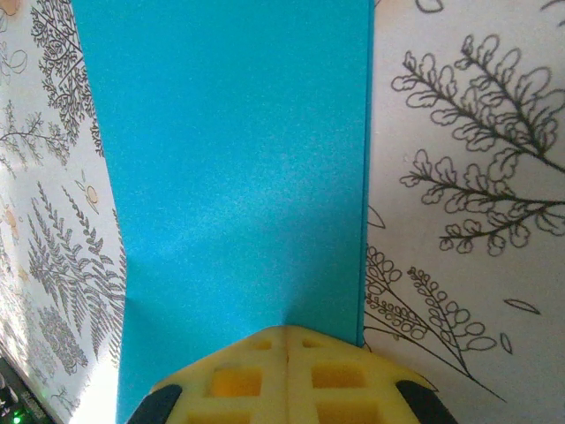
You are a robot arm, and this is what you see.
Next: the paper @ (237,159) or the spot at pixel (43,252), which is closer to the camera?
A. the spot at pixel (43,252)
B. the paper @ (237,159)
B
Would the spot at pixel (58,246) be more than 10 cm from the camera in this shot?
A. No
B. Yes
B
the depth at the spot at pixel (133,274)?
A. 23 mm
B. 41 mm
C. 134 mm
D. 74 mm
C
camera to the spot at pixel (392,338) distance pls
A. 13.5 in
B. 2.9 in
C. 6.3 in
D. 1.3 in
B
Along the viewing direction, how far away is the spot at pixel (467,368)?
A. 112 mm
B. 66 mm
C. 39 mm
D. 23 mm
B
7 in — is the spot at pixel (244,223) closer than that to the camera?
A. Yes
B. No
A
